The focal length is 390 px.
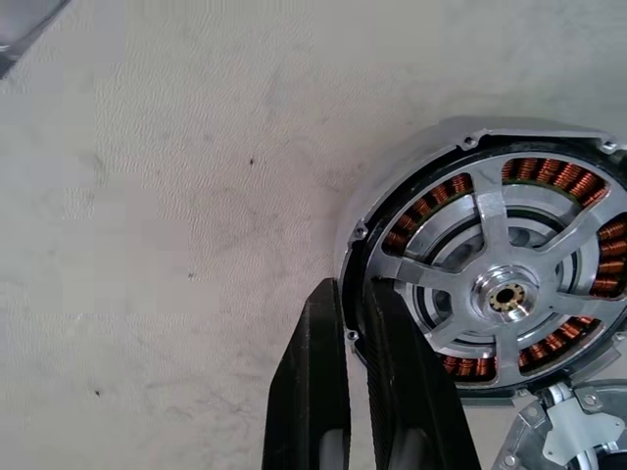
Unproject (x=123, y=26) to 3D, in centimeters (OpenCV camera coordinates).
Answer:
(-5.3, -6.0, 11.0)

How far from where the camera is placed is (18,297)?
0.425 feet

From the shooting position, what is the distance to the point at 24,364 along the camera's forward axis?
138 millimetres

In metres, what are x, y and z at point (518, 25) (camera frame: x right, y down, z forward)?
(0.068, -0.067, 0.122)

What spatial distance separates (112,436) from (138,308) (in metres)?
0.06

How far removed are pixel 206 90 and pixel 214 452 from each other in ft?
0.48

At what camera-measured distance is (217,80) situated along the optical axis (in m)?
0.12

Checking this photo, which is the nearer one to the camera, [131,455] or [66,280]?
[66,280]

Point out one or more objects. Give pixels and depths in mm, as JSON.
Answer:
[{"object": "spoked rotor", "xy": [500, 291], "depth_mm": 96}]

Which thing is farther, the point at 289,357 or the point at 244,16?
the point at 244,16

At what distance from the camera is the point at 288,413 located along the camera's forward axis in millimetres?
62

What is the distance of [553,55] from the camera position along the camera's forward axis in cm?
12.7

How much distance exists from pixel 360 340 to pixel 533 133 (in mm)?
66

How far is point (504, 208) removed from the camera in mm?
90

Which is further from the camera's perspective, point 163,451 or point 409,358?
point 163,451

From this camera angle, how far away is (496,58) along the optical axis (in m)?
0.12

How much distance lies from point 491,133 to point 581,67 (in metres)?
0.07

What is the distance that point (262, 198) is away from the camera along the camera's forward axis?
0.433 feet
